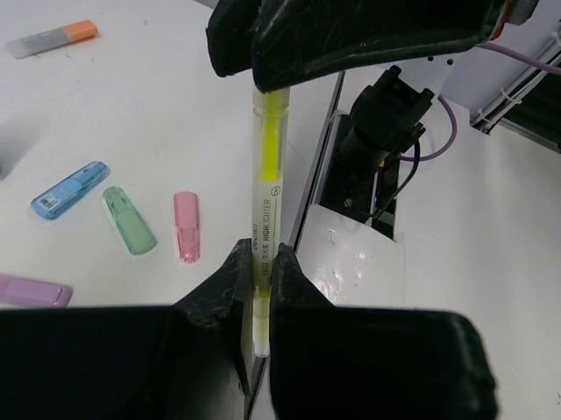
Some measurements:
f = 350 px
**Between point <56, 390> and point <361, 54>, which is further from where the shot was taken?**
I think point <361, 54>.

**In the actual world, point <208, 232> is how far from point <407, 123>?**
I get 0.258 m.

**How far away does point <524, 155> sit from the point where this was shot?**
About 0.691 m from the camera.

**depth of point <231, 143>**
I'd say 0.470 m.

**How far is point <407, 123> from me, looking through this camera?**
About 0.391 m.

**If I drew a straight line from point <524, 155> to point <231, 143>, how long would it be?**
Somewhere around 0.604 m.

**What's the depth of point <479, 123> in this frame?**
That's 0.678 m.

